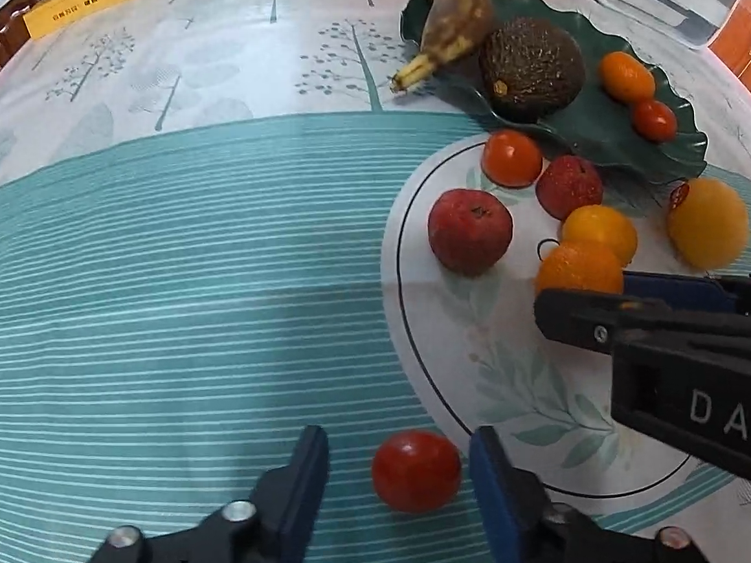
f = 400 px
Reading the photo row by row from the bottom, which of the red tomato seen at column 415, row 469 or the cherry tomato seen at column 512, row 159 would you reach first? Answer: the red tomato
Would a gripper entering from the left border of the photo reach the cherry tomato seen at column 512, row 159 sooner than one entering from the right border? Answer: no
